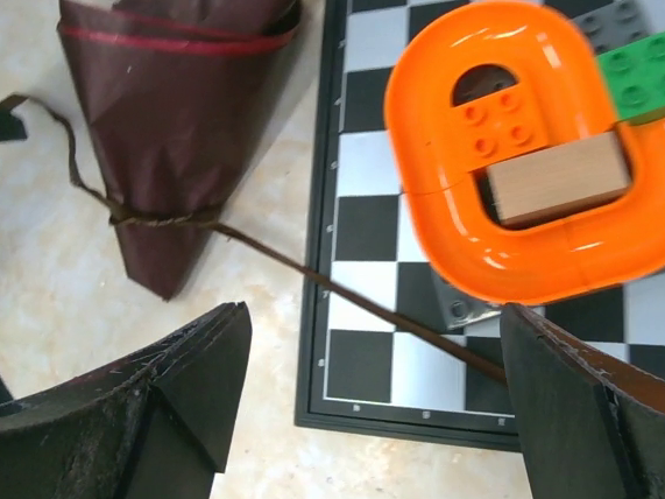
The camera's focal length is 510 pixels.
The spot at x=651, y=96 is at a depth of 19.2 cm.
